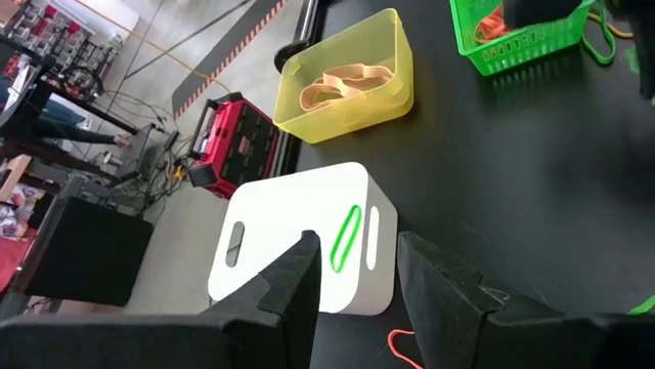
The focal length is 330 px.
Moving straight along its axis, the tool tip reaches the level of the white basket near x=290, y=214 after 30.0 centimeters.
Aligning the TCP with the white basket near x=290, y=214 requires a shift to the left.
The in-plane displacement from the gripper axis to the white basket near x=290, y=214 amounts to 6.4 centimeters left and 12.6 centimeters down.
